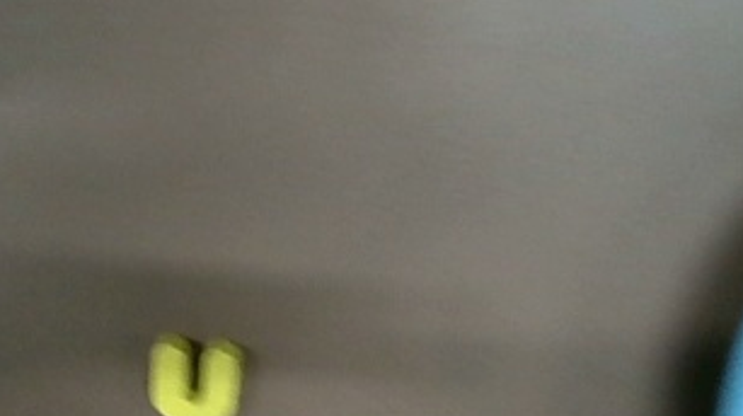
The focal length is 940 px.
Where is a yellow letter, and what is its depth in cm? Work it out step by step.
Pixel: (197, 380)
Endpoints: (151, 379), (240, 386)
Size in pixels = √((240 - 151)² + (386 - 379)²) = 89 px
True size ≈ 2.6 cm
Depth = focal length · true size / size in pixels = 940 · 2.6 / 89 = 27.5 cm
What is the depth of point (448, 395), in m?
0.27
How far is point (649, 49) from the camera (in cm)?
23.9
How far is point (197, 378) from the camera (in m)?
0.27
